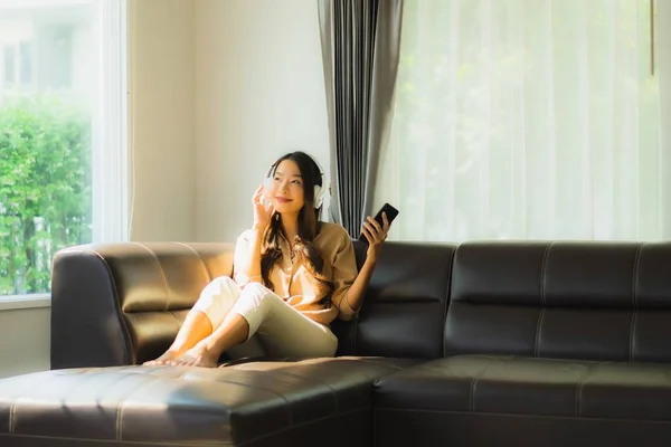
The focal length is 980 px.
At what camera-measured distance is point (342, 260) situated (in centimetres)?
379

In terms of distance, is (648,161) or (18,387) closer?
(18,387)

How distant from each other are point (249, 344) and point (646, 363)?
1.37 meters

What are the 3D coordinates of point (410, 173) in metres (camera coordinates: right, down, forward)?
(0.34, -0.23, 4.49)

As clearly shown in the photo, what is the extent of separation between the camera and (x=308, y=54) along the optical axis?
4785mm

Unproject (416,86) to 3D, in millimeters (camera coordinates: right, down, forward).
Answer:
(369, -623, 4469)

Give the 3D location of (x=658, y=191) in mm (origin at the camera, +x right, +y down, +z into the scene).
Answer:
(1314, -130, 4000)

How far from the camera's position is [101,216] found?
443cm

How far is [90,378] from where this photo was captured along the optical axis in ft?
8.85

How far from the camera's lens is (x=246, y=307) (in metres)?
3.32

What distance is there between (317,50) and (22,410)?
8.77 ft

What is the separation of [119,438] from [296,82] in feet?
8.80

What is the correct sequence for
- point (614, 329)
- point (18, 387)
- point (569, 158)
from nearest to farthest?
point (18, 387), point (614, 329), point (569, 158)

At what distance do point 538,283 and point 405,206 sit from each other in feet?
3.40

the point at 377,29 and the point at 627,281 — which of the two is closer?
the point at 627,281

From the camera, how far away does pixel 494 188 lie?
14.1ft

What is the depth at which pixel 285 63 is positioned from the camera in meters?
4.84

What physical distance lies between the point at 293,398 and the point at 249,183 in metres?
2.40

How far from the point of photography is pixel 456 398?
295 cm

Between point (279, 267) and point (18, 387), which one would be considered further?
point (279, 267)

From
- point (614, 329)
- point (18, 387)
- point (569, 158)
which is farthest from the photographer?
point (569, 158)

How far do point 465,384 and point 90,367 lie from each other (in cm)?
121

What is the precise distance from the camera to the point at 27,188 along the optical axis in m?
4.13
